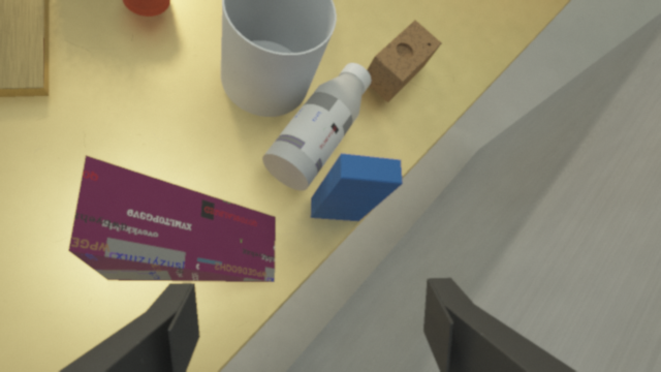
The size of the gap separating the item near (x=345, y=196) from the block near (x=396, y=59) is 119 mm.
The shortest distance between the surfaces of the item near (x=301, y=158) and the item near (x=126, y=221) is 30 mm.
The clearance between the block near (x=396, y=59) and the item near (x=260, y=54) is 58 mm.
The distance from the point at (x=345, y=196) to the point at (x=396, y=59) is 171 mm.
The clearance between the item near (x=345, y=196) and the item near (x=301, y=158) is 7 mm.
